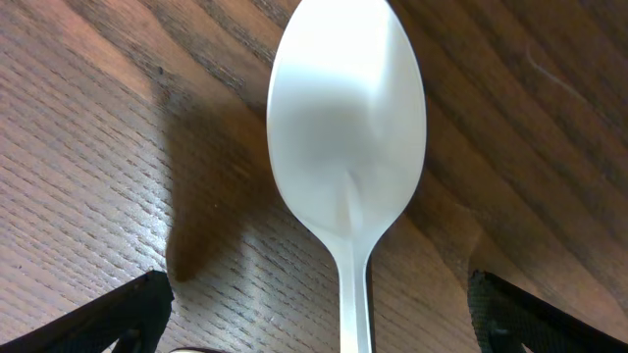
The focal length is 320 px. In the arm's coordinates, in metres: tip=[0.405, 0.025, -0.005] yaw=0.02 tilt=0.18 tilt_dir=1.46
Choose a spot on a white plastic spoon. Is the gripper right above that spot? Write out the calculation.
White plastic spoon: pixel (349, 127)
Going straight down, the gripper lands at: (312, 279)
Gap right in the image ≈ 0.009 m
Gap up in the image ≈ 0.049 m
Image right, in the arm's axes = (cos(yaw), sin(yaw)) = (cos(0.02), sin(0.02)) = (1.000, 0.020)
Image up, in the arm's axes = (-sin(yaw), cos(yaw)) = (-0.020, 1.000)
Move = gap right * image right + gap up * image up = 0.009 * (1.000, 0.020) + 0.049 * (-0.020, 1.000) = (0.008, 0.049) m
Target = tip + move = (0.405, 0.025) + (0.008, 0.049) = (0.413, 0.074) m
Distance to move = sqrt(0.008^2 + 0.049^2) = 0.050 m
Lined up (within 0.02 m)? 0.050 >= 0.02, so no
